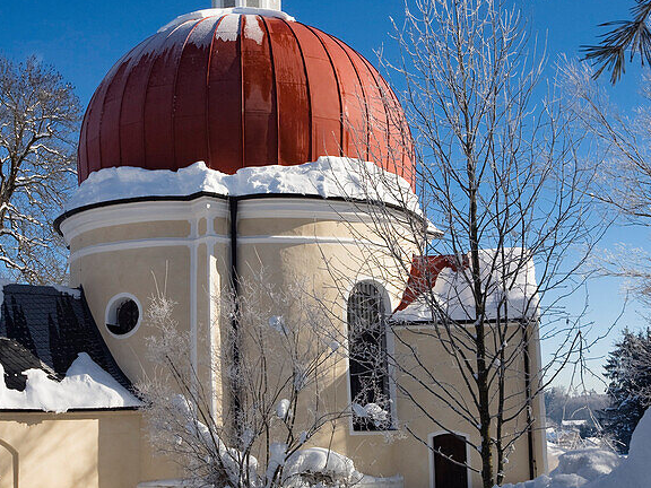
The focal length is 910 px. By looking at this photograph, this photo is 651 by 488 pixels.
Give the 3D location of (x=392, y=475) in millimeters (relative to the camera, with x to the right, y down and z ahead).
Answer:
(1399, 4805, 19068)

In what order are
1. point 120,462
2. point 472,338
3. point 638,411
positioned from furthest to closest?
point 638,411
point 120,462
point 472,338

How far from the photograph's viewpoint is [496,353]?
30.0 ft

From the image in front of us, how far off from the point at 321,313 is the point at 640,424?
953cm

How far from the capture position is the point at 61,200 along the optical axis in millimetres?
26411

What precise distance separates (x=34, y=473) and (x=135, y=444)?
2093 mm

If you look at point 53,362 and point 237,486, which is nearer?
point 237,486

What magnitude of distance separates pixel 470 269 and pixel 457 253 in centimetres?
78

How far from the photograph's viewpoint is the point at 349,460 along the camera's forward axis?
17054mm

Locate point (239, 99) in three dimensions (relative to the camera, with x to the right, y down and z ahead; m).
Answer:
(-1.89, -3.16, 19.83)

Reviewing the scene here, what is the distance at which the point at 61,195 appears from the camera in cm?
2655

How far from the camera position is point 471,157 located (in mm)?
9611

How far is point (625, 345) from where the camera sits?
24633 millimetres

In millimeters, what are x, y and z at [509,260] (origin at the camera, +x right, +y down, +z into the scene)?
(1957, 172, 9685)

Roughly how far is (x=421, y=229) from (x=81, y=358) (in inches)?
426

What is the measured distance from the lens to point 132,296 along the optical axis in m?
19.5

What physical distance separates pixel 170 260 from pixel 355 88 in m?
5.73

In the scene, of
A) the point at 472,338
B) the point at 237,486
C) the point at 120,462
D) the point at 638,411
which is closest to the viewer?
the point at 472,338

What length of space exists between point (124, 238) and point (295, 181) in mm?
3955

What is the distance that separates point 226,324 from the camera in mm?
18261

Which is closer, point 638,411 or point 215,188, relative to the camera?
point 215,188

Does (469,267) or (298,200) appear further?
(298,200)

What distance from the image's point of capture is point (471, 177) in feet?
31.6
